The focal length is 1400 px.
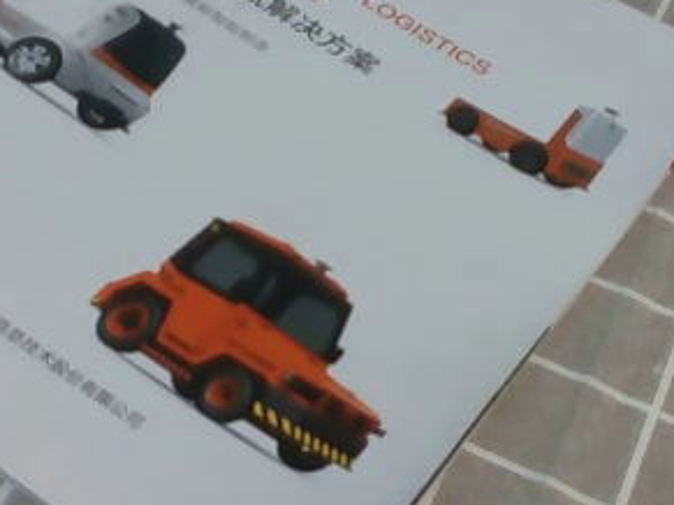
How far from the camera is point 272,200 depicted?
16.71 inches

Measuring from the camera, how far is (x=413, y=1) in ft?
1.63

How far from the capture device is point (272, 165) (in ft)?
1.43

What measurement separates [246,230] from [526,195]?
92mm

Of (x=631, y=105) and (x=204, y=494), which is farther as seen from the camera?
(x=631, y=105)

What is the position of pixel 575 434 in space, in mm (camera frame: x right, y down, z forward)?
(66, 51, 388)

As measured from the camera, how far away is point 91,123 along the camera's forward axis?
431mm

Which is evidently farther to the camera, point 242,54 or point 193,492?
point 242,54

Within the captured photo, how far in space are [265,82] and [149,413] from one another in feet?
0.44

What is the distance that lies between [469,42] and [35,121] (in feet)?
0.50

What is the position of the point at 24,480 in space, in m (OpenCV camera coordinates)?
(-0.078, 0.057, 0.351)

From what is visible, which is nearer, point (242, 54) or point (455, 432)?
point (455, 432)

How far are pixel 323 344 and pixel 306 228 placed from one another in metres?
0.04

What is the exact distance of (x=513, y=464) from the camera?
0.38 meters

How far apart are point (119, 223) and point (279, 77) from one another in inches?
3.30

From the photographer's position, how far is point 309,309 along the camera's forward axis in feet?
1.31

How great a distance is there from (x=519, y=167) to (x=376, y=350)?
9.3 cm

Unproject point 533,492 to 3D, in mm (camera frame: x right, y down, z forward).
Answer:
(53, 64, 373)

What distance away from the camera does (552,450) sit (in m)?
0.38

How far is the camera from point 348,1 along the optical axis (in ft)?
1.61

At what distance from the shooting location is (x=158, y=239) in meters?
0.41
